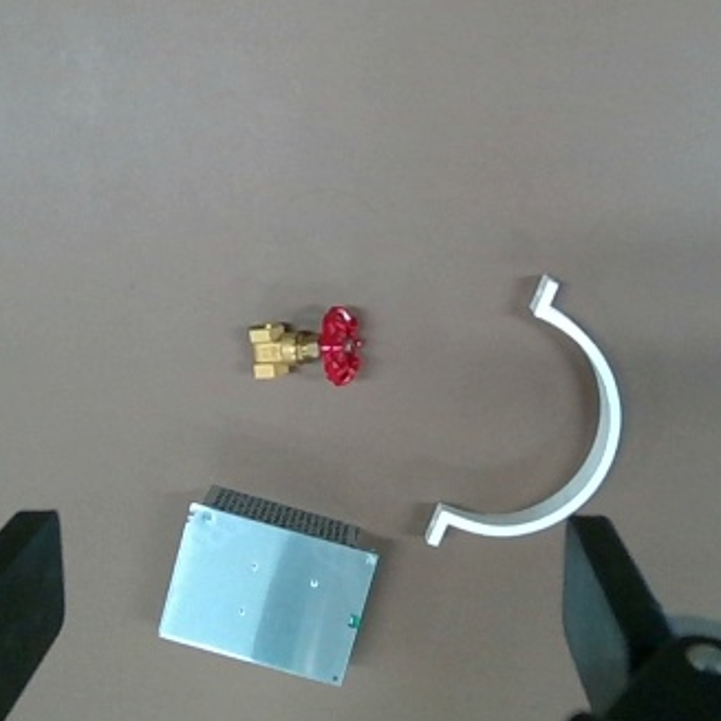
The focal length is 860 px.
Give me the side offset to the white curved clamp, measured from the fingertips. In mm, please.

right 102 millimeters

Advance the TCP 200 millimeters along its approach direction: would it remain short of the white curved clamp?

yes

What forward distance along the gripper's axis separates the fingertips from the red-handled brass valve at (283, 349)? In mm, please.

404 millimeters

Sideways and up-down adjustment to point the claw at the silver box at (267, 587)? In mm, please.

left 56 millimeters; down 206 millimeters

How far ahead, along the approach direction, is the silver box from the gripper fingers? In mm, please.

388 millimeters

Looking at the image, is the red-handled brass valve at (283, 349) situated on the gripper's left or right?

left

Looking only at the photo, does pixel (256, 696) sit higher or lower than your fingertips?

lower

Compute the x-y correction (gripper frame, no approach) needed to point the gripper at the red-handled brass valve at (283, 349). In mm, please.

left 46 millimeters; down 47 millimeters

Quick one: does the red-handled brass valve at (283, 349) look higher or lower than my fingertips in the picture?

higher

